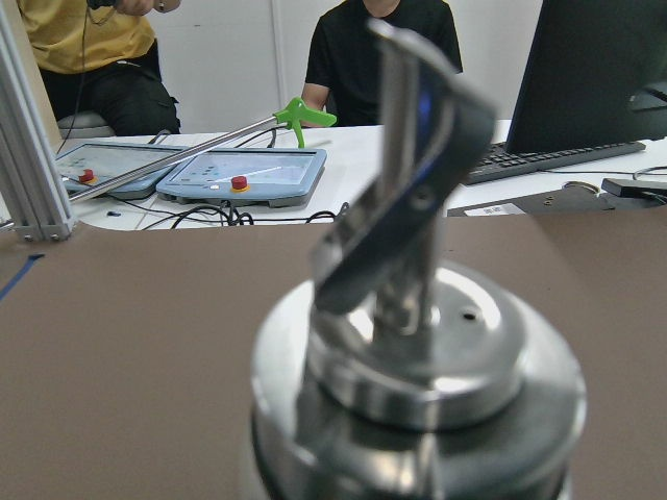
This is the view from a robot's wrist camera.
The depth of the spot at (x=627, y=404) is 36 cm.
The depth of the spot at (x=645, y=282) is 49 cm.
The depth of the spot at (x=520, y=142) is 68 cm.
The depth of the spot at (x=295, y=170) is 95 cm.
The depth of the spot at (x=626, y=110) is 70 cm.
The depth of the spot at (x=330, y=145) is 114 cm.
